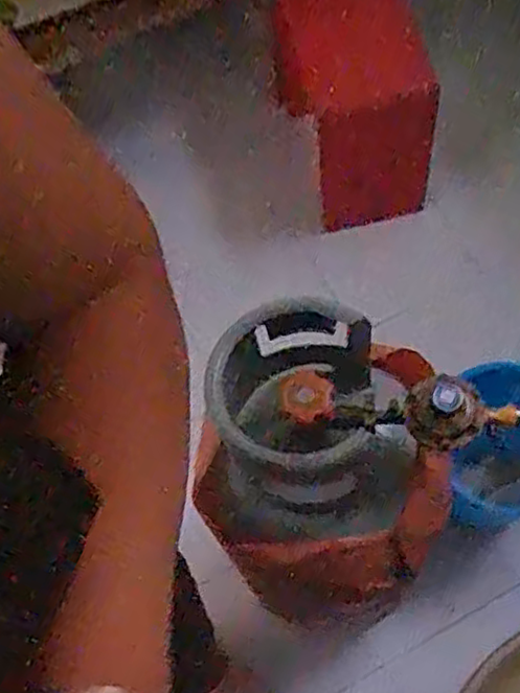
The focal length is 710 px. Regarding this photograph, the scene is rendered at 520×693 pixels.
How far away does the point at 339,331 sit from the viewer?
74.7 cm

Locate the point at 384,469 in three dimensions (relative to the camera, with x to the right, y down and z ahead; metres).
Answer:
(0.137, 0.132, 0.750)

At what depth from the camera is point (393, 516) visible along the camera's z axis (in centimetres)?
74.7

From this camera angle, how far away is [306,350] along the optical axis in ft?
2.540

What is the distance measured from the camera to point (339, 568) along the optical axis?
2.587ft

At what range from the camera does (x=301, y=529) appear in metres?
0.773

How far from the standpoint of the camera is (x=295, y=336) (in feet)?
2.533

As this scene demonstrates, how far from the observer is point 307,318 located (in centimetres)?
75.9

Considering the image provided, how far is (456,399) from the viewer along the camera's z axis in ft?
2.329

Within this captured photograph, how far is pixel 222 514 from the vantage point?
31.06 inches

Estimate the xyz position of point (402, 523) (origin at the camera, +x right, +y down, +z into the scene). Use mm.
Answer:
(158, 191, 746)
